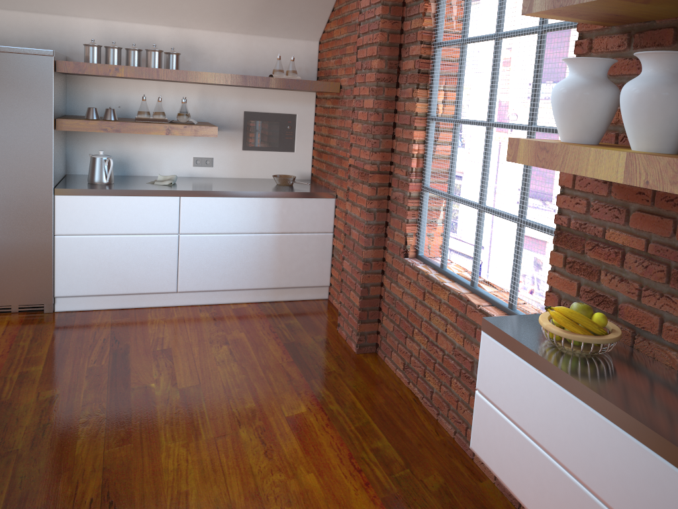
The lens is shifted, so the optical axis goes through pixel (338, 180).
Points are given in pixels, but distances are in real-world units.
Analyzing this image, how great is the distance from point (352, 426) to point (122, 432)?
1.07 metres

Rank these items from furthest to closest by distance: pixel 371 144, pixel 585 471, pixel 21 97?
1. pixel 21 97
2. pixel 371 144
3. pixel 585 471

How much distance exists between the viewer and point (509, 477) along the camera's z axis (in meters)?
1.81

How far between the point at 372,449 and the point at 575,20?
2005mm

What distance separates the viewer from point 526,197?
2.45 meters

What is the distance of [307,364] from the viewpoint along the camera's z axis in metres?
3.48

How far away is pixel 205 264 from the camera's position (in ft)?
14.0

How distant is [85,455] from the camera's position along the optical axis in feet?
8.12

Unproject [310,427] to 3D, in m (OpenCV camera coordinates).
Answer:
(-0.14, 1.18, 2.81)

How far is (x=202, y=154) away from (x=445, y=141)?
97.9 inches

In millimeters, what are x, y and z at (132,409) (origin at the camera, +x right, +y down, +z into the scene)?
(-1011, 1120, 2855)

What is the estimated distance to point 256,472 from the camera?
95.9 inches

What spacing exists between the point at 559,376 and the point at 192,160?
378 cm

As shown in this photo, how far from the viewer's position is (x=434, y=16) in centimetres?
321

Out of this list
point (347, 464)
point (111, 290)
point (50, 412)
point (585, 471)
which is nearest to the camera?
point (585, 471)

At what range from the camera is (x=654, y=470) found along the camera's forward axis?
4.30 ft

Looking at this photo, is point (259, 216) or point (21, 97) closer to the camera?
point (21, 97)

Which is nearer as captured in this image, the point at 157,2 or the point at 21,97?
the point at 21,97

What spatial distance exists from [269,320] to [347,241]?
2.79 feet

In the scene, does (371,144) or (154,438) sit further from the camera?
(371,144)

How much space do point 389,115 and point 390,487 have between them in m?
1.99

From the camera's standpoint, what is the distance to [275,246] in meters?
4.43

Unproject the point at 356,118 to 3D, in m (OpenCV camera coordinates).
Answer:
(0.11, -0.40, 3.75)
